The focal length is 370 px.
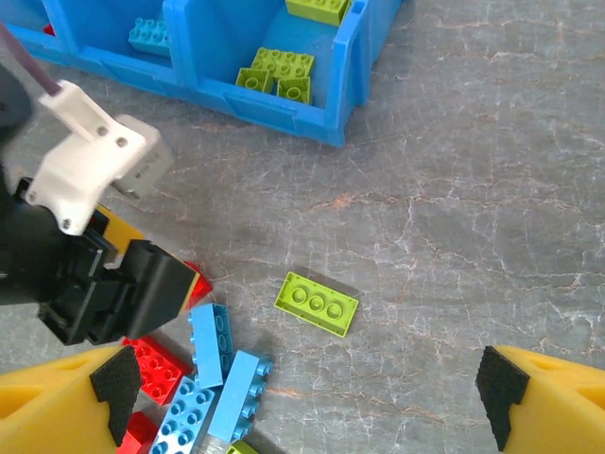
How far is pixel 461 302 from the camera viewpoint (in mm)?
295

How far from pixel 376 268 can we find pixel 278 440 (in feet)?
0.522

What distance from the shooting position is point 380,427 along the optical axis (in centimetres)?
28.0

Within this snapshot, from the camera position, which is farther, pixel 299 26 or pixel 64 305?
pixel 299 26

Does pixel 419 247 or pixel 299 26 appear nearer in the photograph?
pixel 419 247

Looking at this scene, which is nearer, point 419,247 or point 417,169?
point 419,247

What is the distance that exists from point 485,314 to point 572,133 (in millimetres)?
177

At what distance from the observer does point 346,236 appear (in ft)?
1.080

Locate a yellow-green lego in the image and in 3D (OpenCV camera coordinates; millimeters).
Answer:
(317, 303), at (9, 66, 309)

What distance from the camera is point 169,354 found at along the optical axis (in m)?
0.323

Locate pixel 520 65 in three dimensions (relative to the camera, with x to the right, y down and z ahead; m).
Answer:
(0.202, -0.149, 0.345)

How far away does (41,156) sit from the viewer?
426mm

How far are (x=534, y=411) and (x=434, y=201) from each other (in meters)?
0.265

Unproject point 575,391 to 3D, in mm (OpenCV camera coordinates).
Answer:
(50, 31, 68)

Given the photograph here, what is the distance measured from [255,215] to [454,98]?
21.8 cm

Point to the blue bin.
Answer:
[350,85]

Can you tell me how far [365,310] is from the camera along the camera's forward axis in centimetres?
30.7

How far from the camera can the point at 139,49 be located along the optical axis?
0.432m

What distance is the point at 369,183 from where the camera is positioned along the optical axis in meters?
0.340
